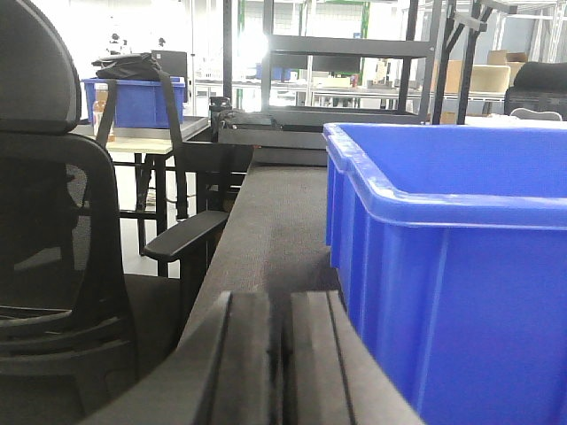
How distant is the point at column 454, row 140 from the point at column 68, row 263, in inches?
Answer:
26.1 inches.
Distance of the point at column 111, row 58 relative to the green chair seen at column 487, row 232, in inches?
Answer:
No green chair visible.
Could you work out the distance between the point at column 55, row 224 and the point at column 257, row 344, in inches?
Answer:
30.9 inches.
